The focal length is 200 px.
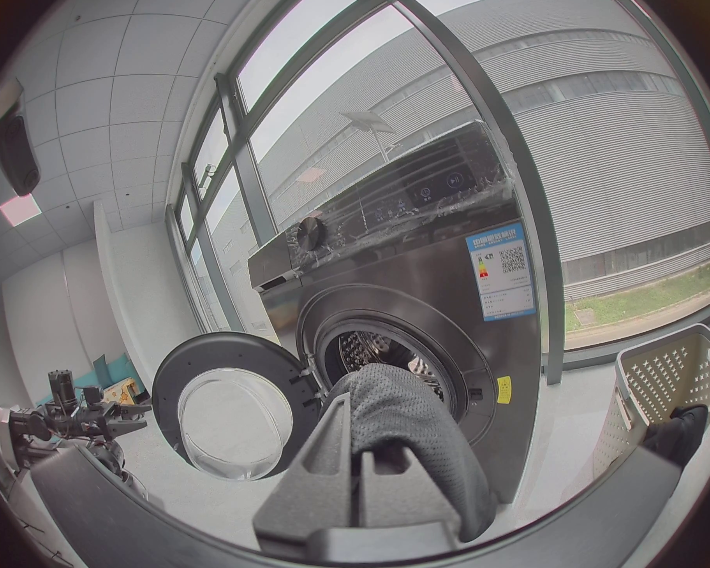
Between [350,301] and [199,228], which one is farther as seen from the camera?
[199,228]

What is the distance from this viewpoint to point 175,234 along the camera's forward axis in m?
2.832

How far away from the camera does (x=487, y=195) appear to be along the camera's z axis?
0.186 m

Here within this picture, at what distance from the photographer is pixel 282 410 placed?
17.22 inches

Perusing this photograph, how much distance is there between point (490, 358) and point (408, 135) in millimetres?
919

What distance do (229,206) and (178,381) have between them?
1.966 meters

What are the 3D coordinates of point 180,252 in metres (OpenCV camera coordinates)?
(-3.070, -0.587, 2.860)

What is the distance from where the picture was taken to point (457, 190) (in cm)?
20.2

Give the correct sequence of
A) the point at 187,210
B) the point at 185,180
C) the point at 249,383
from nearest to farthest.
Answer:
the point at 249,383 → the point at 185,180 → the point at 187,210

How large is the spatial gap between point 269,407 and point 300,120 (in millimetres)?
1485

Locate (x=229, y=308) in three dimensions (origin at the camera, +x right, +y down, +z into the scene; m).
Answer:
(-1.603, 0.309, 2.328)

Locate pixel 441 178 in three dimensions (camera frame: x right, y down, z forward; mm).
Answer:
(101, -124, 211)

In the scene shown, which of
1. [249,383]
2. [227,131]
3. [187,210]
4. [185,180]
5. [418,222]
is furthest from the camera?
[187,210]

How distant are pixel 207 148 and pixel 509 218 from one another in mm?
2905

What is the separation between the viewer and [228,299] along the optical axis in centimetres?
231.7

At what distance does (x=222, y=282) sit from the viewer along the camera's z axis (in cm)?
229.7

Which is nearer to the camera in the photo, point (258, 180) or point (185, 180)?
point (258, 180)

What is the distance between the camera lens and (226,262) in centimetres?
215.9

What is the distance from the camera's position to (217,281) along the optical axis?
229.6 cm

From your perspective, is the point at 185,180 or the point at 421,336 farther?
the point at 185,180

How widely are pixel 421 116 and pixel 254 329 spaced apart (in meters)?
2.446

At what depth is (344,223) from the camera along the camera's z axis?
0.303m

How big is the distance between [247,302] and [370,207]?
2.223m
